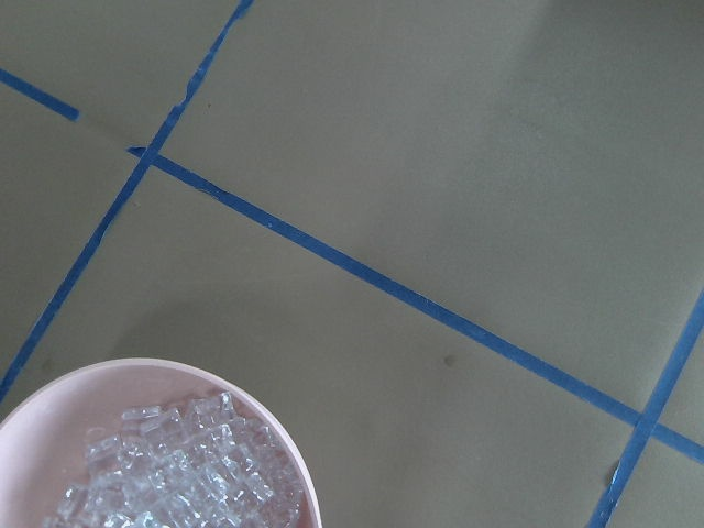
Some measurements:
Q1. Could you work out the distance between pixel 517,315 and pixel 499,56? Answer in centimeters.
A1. It's about 19.5 cm.

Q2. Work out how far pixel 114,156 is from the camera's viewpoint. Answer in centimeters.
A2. It's roughly 40.0 cm from the lens.

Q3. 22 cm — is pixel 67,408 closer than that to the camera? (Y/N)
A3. N

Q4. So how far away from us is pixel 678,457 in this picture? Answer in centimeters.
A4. Looks like 33.0 cm.

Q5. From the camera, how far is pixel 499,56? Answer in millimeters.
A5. Somewhere near 384 mm.

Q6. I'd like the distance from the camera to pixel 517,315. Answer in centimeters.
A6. The depth is 35.3 cm.

